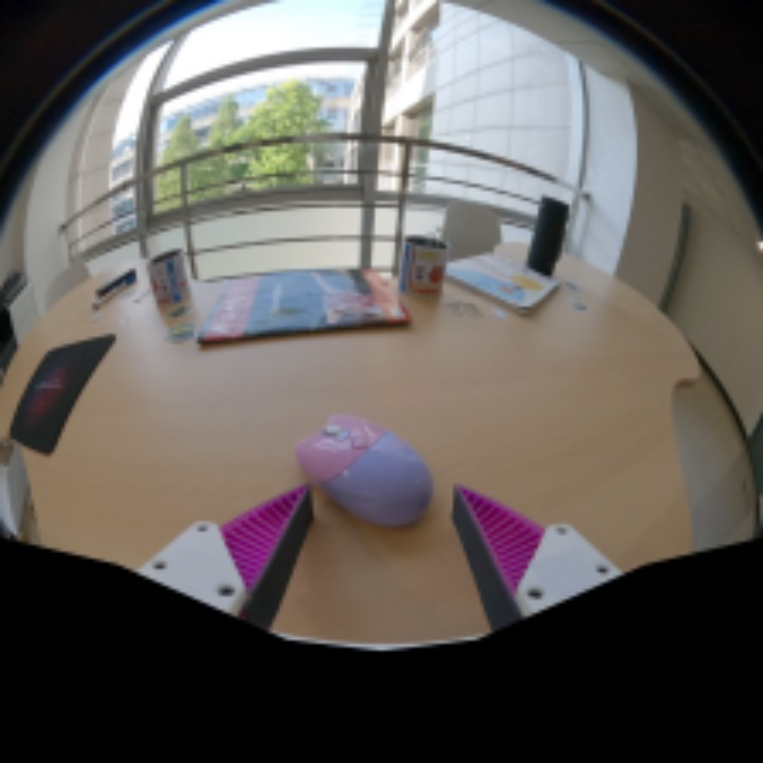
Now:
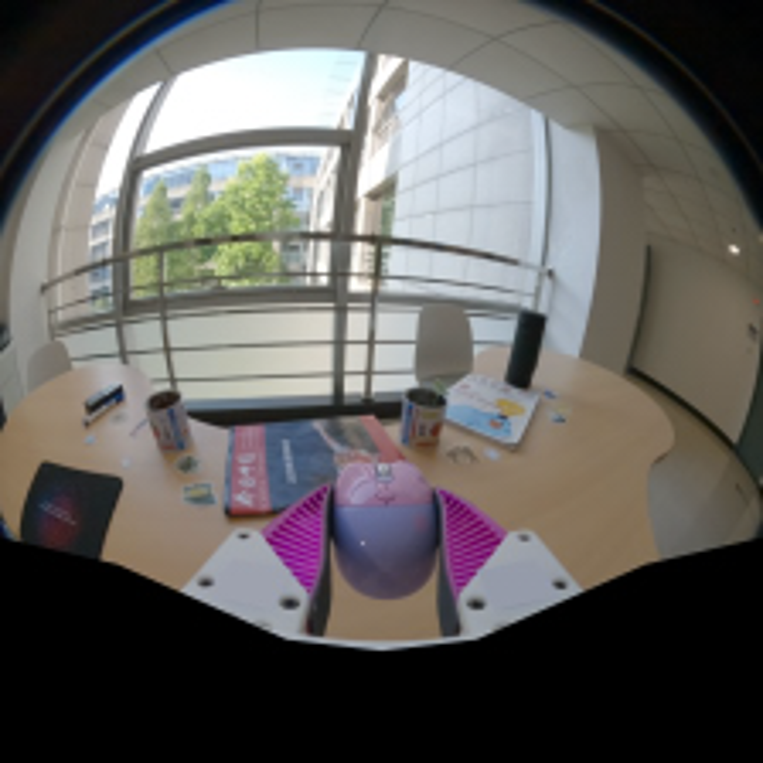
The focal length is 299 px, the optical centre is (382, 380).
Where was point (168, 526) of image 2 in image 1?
[144, 361]
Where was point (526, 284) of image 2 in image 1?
hidden
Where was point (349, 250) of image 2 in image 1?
[376, 151]
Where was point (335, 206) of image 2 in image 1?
[362, 113]
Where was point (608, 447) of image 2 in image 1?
[631, 346]
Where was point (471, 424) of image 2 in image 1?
[480, 285]
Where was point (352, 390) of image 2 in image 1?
hidden
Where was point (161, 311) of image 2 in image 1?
[185, 218]
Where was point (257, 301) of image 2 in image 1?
[282, 200]
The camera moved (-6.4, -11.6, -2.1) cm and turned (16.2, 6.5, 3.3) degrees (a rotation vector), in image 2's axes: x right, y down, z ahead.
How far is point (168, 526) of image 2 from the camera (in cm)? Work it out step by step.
Match in image 1: (144, 361)
Lens distortion: too large to triangulate
Depth by eye ~ 27.0 cm
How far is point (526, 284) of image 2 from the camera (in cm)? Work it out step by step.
Match in image 1: hidden, so can't triangulate
Depth by eye ~ 205.8 cm
